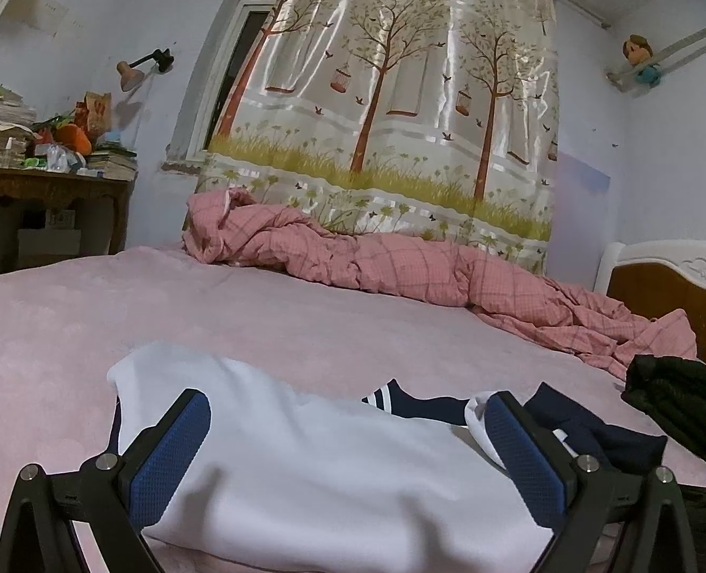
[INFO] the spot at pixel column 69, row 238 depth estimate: 1026 mm
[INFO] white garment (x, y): column 325, row 479
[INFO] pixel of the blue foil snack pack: not in the image
